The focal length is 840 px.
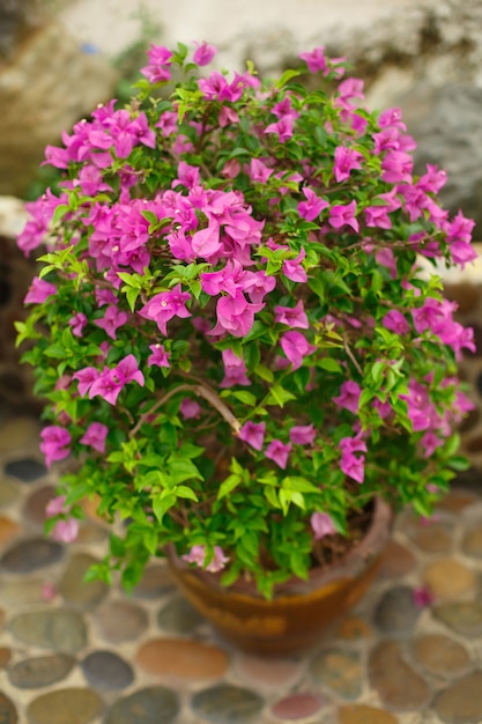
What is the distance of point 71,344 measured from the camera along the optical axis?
6.00 ft

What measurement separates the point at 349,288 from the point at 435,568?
1.28 meters

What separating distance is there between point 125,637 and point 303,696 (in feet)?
1.87

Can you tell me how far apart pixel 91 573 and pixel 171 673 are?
0.47m

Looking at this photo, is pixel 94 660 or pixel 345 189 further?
pixel 94 660

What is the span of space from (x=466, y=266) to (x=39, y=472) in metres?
1.70

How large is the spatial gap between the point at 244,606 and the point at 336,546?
32cm

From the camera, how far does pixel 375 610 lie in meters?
2.63

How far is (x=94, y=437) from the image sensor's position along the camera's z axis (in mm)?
1939

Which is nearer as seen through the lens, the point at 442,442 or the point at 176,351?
the point at 176,351

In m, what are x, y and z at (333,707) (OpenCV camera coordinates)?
(0.26, 0.96, 2.34)

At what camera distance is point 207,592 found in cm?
226

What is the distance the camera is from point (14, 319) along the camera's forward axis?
10.4ft

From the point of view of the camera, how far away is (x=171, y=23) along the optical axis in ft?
18.4

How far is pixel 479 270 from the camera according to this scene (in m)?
2.67

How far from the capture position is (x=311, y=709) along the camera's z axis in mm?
2344

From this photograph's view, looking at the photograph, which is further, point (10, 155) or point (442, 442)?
point (10, 155)

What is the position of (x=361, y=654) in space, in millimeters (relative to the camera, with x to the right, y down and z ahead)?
(354, 860, 2488)

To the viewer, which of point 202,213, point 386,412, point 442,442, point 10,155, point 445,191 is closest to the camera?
point 202,213

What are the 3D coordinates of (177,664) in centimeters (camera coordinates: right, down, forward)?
(-19, 89, 249)

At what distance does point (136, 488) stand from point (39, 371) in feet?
1.50

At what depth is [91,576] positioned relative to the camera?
2.22 metres

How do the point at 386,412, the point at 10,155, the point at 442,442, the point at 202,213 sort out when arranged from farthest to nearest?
the point at 10,155
the point at 442,442
the point at 386,412
the point at 202,213
